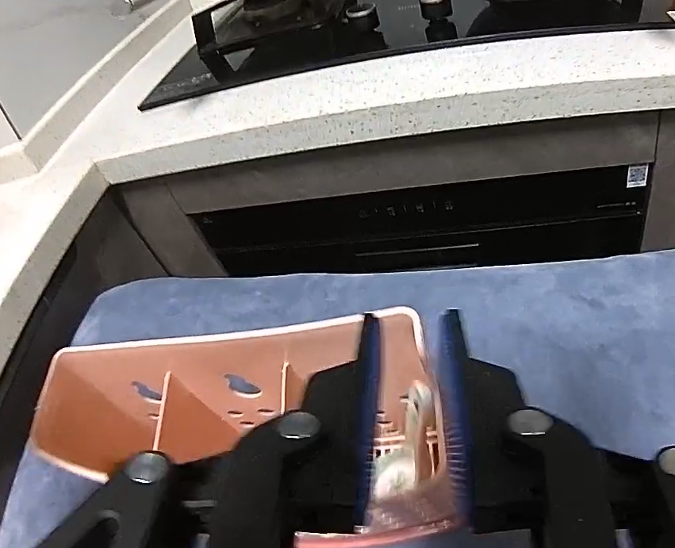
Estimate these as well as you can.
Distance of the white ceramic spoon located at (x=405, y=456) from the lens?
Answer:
~0.187 meters
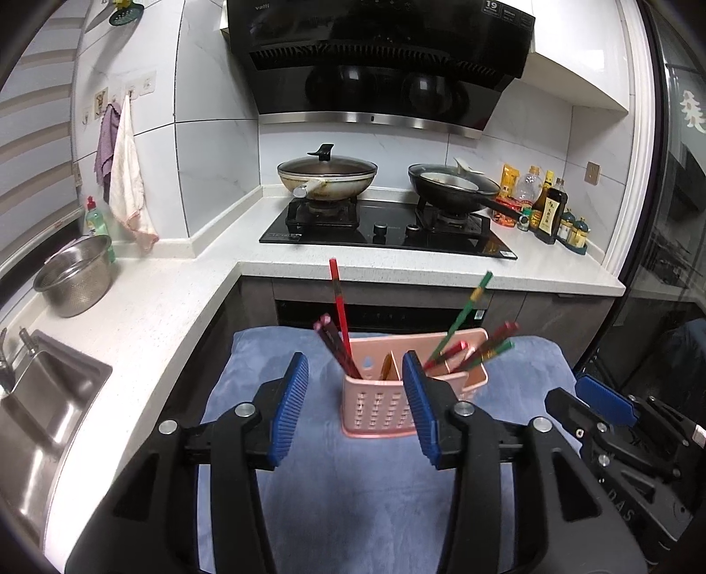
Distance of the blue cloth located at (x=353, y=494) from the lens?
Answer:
~0.272 meters
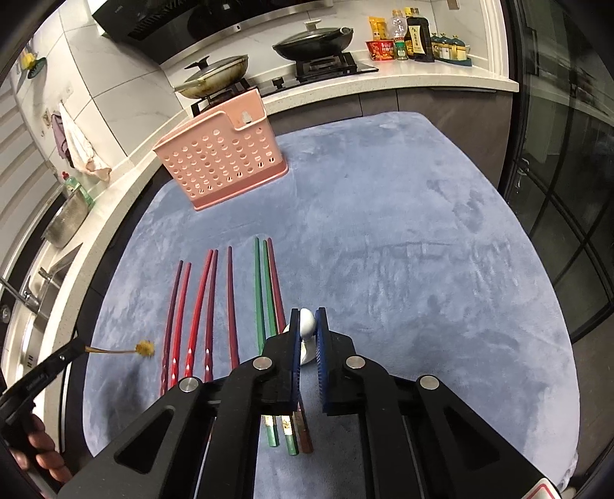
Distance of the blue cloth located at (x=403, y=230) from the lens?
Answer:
~0.247 meters
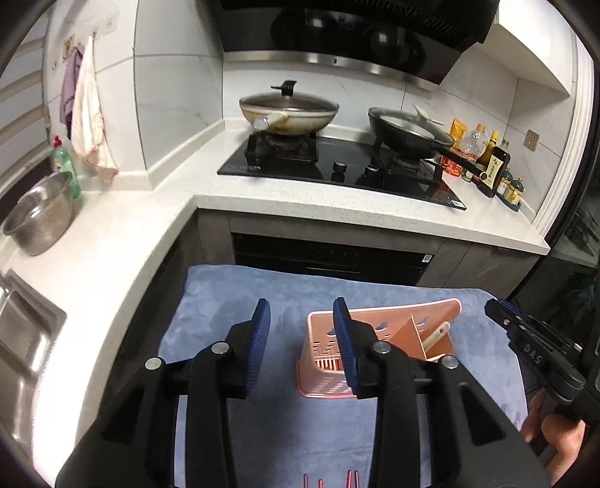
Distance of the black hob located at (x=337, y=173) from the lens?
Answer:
~0.635 meters
